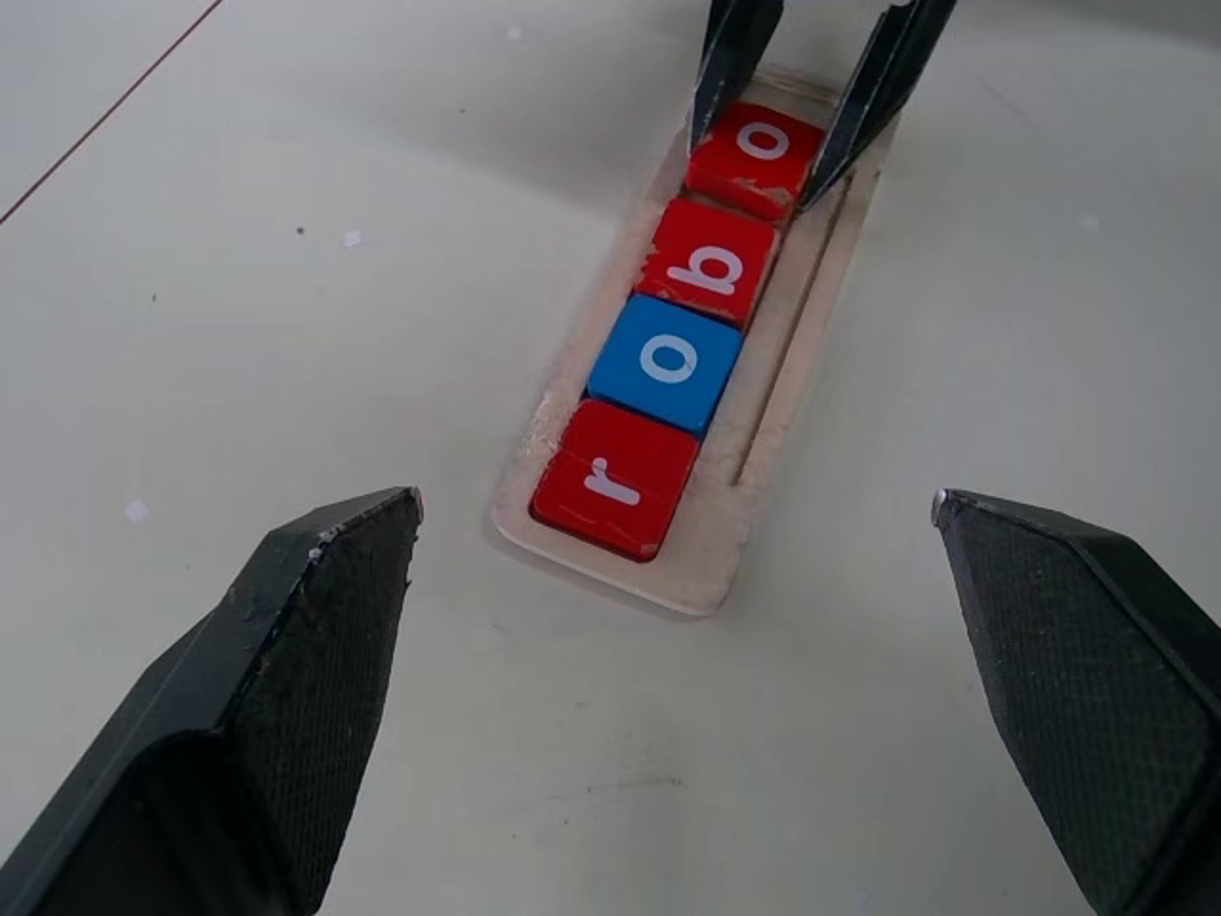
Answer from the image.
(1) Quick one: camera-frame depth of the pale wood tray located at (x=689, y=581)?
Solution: 17.3 centimetres
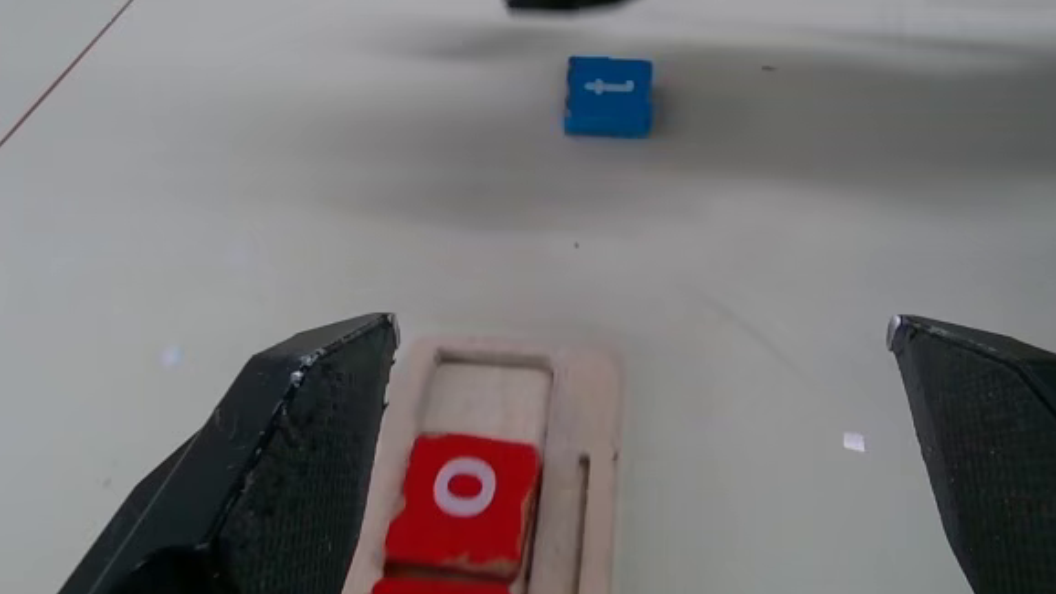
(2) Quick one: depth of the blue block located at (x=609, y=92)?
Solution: 24.7 centimetres
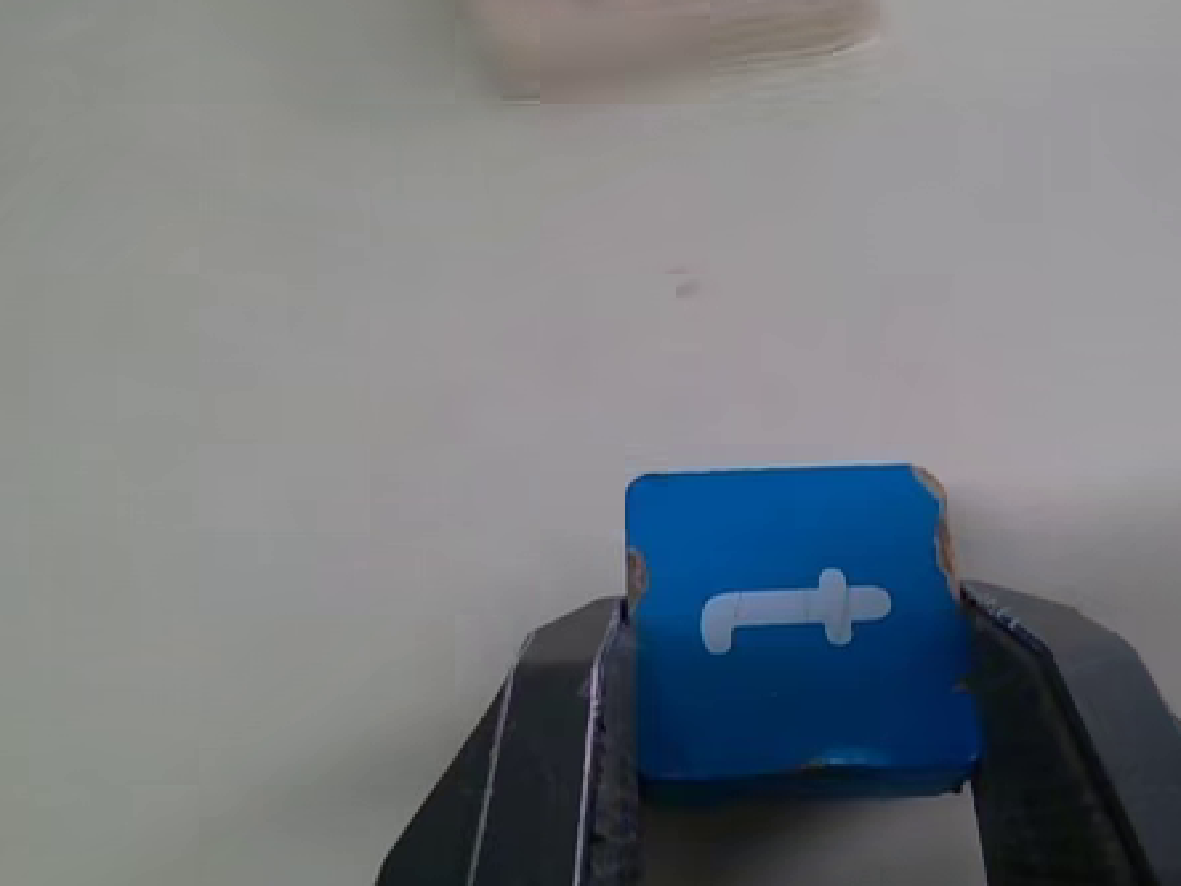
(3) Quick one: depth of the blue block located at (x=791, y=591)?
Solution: 9.7 centimetres
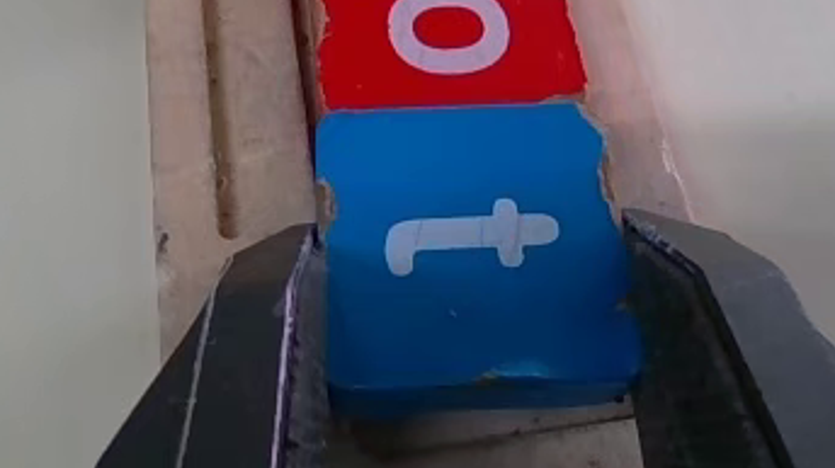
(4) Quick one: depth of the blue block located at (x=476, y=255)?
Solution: 9.4 centimetres
